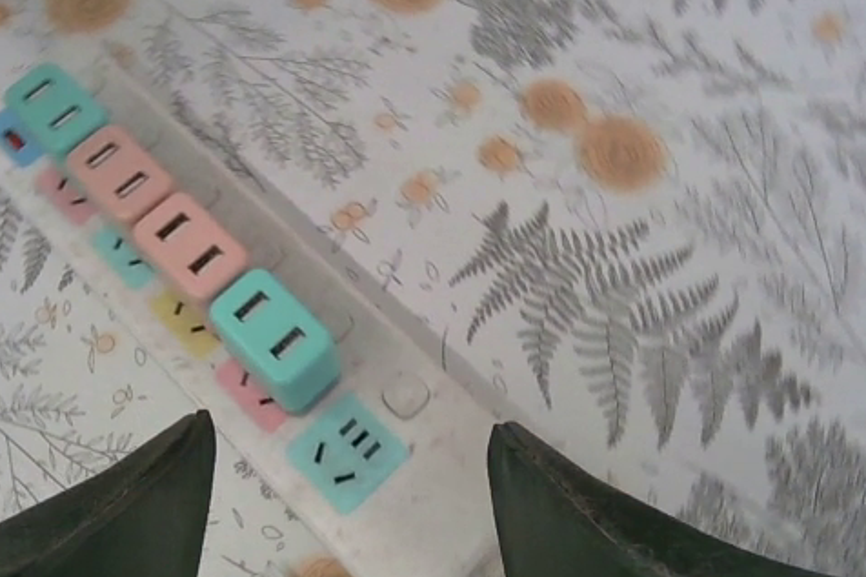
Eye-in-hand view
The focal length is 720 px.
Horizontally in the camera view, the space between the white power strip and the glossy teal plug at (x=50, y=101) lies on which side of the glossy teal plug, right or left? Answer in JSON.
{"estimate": "right"}

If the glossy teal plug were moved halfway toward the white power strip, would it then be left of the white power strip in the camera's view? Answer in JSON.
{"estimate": "yes"}

